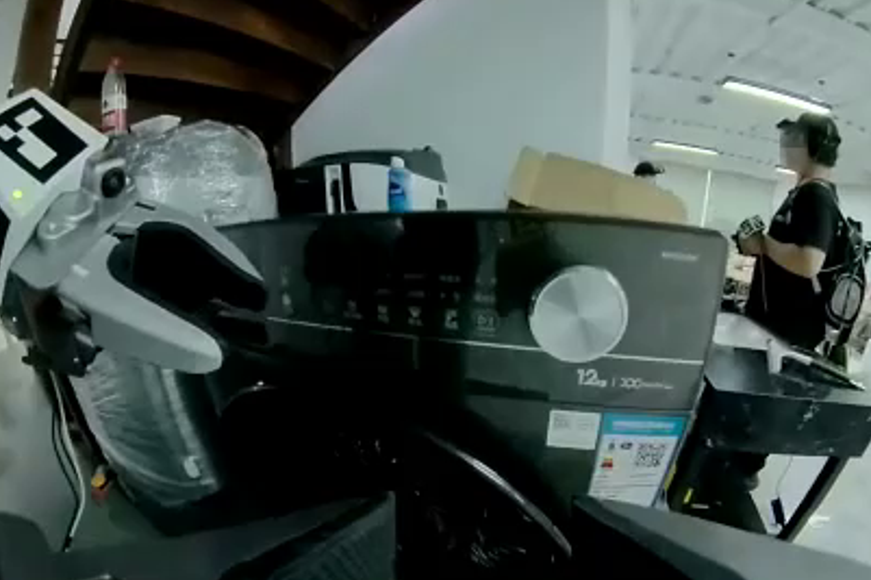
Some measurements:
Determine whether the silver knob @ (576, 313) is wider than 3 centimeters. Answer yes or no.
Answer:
yes
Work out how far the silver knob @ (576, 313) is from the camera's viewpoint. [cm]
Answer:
approx. 20.6 centimeters
